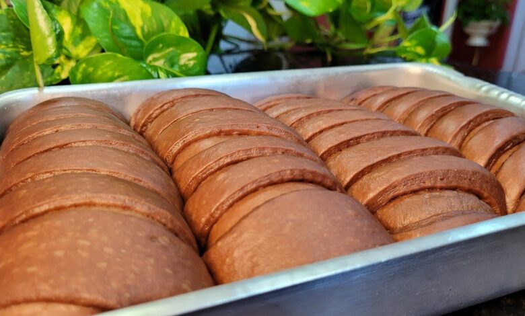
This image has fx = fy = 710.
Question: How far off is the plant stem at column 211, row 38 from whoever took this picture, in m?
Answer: 0.832 m

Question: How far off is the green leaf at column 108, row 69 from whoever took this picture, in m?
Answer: 0.654 m

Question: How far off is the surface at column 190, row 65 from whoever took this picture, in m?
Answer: 0.692 m

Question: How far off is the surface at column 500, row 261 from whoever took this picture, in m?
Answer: 0.430 m

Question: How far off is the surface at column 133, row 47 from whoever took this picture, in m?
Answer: 0.677 m

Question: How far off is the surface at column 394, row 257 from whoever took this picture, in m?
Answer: 0.398 m

